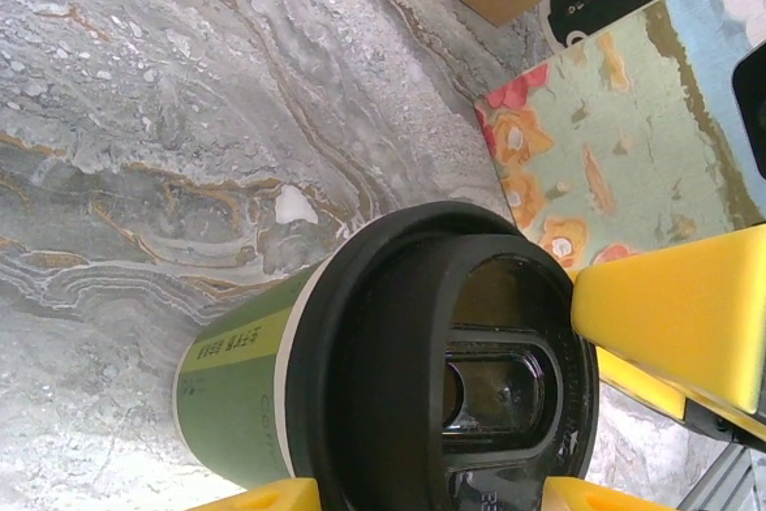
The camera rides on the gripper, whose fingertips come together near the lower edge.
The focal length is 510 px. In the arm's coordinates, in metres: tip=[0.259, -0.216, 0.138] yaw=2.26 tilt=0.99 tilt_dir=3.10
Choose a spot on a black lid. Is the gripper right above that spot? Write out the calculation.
Black lid: at (476, 364)
Spot straight below the gripper: (430, 506)
Error right in the picture ≈ 0.016 m
Error up in the picture ≈ 0.028 m
Picture right, in the arm's axes = (cos(yaw), sin(yaw)) = (cos(2.26), sin(2.26)) = (-0.636, 0.772)
Picture up, in the arm's axes = (-sin(yaw), cos(yaw)) = (-0.772, -0.636)
Move = error right * picture right + error up * picture up = 0.016 * (-0.636, 0.772) + 0.028 * (-0.772, -0.636) = (-0.032, -0.005) m
Target = tip + move = (0.259, -0.216) + (-0.032, -0.005) = (0.227, -0.221) m
Length of the move = sqrt((-0.032)^2 + (-0.005)^2) = 0.032 m
Lined up (within 0.02 m)? 0.032 >= 0.02, so no
